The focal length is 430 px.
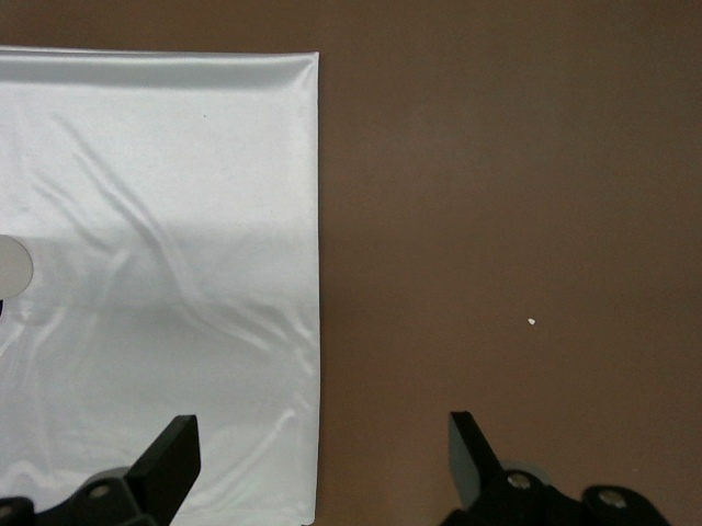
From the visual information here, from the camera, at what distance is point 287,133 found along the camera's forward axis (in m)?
0.56

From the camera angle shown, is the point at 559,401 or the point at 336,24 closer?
the point at 336,24

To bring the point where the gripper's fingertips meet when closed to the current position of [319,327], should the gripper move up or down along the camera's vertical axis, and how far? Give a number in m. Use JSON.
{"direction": "down", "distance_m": 0.028}

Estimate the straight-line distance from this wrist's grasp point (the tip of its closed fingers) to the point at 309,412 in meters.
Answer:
0.49

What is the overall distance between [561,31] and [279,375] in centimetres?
59.3

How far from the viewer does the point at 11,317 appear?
1.949 ft

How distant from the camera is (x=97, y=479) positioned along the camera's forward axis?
0.11 metres

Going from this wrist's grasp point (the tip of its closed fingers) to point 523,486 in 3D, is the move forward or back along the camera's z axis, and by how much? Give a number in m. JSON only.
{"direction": "back", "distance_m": 0.063}

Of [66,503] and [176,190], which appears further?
[176,190]

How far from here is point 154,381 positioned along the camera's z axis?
0.61 metres

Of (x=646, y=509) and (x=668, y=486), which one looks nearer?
(x=646, y=509)

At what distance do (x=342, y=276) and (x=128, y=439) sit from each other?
40.7 centimetres

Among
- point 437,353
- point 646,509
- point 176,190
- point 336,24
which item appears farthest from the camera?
point 437,353

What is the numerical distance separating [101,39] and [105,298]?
0.34 metres

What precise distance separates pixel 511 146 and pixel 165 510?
0.56 meters

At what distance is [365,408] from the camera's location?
2.039 ft

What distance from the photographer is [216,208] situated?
57.2 cm

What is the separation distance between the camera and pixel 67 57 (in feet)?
1.76

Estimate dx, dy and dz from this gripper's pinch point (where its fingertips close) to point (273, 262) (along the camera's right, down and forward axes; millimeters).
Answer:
(-99, -63, 420)

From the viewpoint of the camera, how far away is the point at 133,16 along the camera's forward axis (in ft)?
1.74

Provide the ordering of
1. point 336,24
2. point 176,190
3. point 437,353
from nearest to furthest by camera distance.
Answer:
point 336,24 < point 176,190 < point 437,353

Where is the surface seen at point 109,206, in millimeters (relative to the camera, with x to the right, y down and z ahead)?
(-331, -79, 570)

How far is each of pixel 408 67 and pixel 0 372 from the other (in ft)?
2.34

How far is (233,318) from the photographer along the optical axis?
1.959ft

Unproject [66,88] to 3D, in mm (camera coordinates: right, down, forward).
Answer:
(-372, -229, 543)

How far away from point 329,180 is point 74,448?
1.814 ft

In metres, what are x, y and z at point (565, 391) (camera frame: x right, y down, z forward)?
(0.309, 0.186, 0.616)
